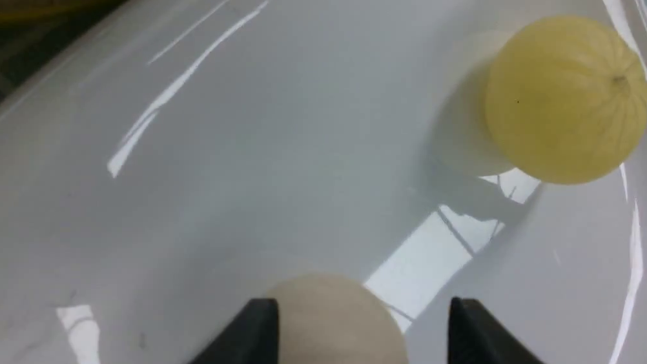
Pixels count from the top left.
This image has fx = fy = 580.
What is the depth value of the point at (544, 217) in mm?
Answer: 233 millimeters or so.
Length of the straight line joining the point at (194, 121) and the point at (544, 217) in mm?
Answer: Best guess: 146 millimeters.
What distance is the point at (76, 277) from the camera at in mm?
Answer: About 155 millimeters from the camera.
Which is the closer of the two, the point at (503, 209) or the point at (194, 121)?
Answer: It's the point at (194, 121).
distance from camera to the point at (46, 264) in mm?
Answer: About 150 millimeters from the camera.
